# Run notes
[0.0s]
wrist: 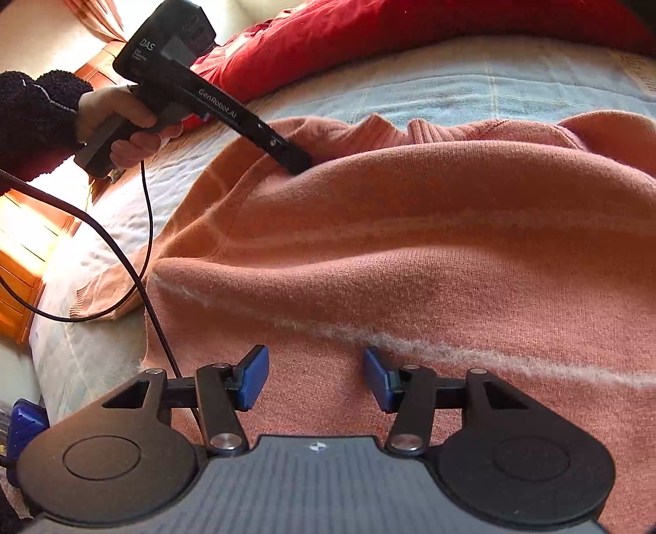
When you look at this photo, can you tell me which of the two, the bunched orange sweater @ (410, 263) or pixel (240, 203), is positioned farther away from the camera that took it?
In this photo, of the bunched orange sweater @ (410, 263) and pixel (240, 203), the more distant one is pixel (240, 203).

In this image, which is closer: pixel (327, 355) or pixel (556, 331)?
Out of pixel (327, 355) and pixel (556, 331), closest to the camera is pixel (556, 331).

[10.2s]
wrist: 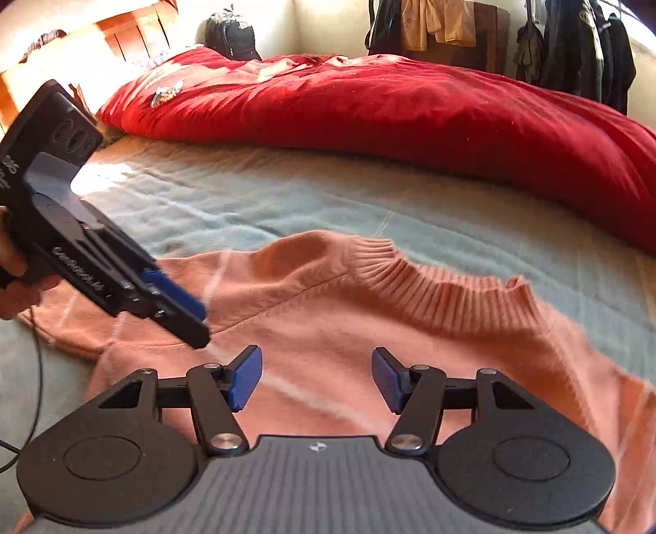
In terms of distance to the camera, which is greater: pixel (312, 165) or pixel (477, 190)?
Comparing how far pixel (312, 165) and pixel (477, 190) are from the camera, the farther is pixel (312, 165).

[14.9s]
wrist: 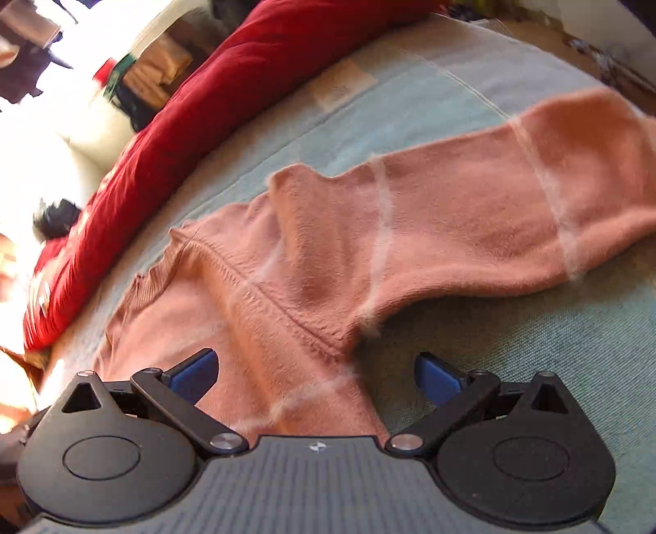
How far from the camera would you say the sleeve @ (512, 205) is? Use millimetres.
The photo places the sleeve @ (512, 205) at a depth of 150 millimeters.

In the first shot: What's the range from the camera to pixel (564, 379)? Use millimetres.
Pixel (564, 379) is at a depth of 92 millimeters.

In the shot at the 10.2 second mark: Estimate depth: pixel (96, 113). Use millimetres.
Pixel (96, 113) is at a depth of 817 millimeters.

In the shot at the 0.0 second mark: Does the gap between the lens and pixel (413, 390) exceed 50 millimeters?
yes

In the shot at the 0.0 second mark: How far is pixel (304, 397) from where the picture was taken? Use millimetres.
Along the camera's viewing axis, pixel (304, 397) is 143 millimeters out.

